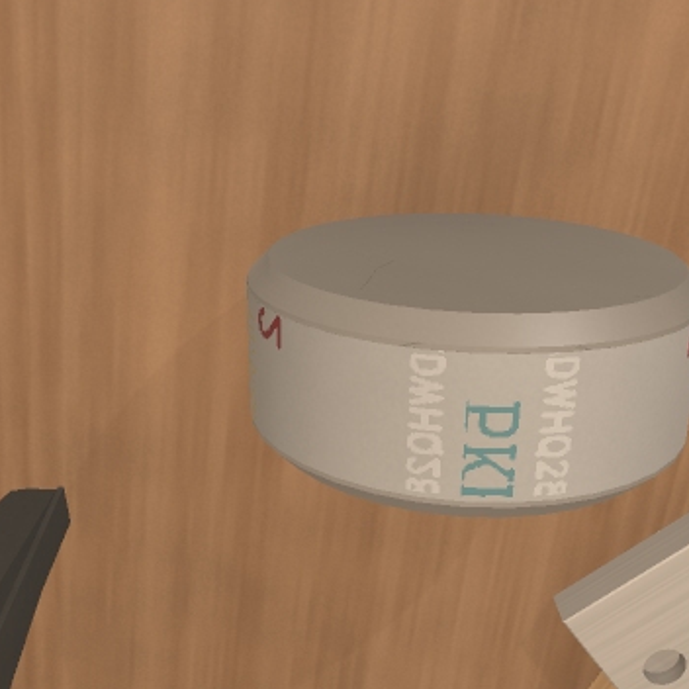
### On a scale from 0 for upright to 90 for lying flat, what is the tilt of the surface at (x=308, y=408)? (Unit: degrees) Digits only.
45

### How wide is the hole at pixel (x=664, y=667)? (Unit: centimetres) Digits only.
1

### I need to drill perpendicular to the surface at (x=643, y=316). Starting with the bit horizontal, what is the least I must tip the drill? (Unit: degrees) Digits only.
36

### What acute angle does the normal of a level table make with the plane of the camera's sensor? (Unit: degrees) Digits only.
71

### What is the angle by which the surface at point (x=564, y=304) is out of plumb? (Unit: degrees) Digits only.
1

